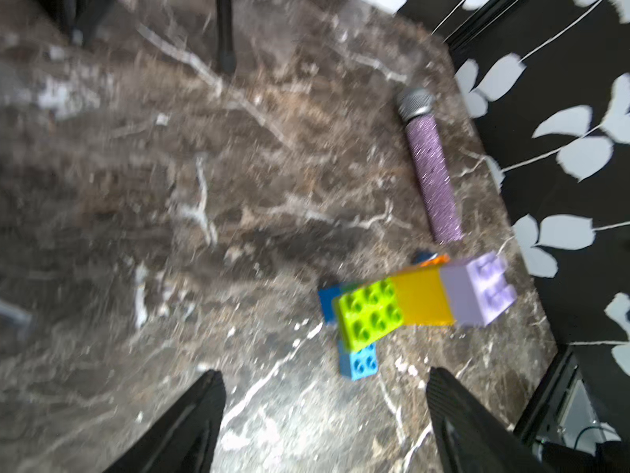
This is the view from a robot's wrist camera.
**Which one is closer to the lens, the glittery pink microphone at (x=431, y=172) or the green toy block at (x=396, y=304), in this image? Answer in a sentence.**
Pretty sure it's the green toy block.

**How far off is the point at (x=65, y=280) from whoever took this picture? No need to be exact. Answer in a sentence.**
The point at (x=65, y=280) sits about 17 cm away.

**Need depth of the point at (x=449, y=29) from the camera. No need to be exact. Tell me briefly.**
About 62 cm from the camera.

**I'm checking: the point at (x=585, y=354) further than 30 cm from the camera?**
Yes

